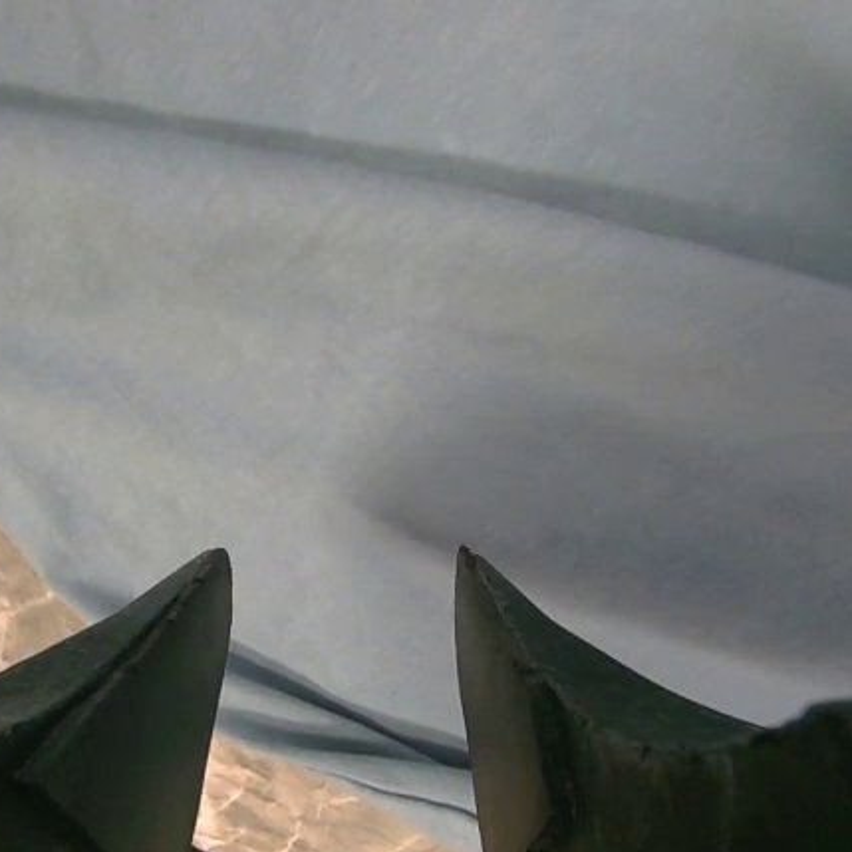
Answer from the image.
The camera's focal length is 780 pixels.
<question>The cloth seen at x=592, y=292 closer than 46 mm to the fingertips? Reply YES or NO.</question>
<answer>NO</answer>
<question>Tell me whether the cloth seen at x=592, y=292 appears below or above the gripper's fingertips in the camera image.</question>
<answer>above</answer>
